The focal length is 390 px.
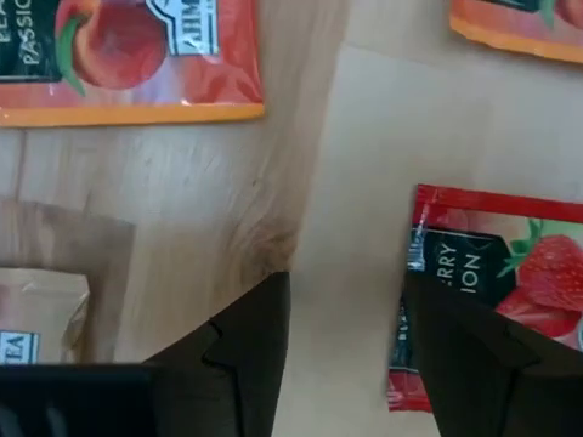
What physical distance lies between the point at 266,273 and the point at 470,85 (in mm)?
76

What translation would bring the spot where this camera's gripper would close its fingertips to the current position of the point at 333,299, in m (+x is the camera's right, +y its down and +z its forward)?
(-0.005, 0.002, 0.001)

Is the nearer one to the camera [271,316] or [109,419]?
[109,419]

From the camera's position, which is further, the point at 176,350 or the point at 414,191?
the point at 414,191

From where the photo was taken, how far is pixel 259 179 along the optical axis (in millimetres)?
106

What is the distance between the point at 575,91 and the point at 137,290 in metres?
0.133

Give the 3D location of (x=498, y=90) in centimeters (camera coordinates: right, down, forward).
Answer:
(5.7, -3.5, 10.5)

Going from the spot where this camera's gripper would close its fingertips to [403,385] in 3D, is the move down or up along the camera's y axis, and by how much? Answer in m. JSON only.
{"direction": "down", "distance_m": 0.028}

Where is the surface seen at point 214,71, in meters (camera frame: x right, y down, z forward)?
(-0.019, -0.037, 0.099)

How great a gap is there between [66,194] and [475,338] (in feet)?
0.337

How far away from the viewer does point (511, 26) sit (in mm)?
101

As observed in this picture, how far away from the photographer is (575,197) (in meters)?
0.108

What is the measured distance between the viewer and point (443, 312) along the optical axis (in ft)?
0.254

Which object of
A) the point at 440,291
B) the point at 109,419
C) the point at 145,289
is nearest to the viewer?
the point at 109,419

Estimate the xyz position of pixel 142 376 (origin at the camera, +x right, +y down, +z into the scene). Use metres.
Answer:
(-0.013, 0.014, 0.035)

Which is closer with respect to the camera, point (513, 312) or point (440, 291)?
point (440, 291)

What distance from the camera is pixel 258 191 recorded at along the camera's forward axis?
10.7cm

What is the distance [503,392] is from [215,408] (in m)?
0.043

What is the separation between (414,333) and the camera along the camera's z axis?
3.72 inches

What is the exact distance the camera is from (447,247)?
4.23 inches

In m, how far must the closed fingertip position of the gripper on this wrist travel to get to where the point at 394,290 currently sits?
0.013

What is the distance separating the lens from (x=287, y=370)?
0.363ft

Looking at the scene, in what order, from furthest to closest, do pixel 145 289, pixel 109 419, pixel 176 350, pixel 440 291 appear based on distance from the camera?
1. pixel 145 289
2. pixel 440 291
3. pixel 176 350
4. pixel 109 419

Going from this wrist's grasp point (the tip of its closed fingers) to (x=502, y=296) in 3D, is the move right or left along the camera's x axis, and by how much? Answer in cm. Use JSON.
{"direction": "right", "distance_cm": 4.4}

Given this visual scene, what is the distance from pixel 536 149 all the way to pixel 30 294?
0.142 m

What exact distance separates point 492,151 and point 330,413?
8.7 centimetres

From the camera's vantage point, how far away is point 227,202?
0.350ft
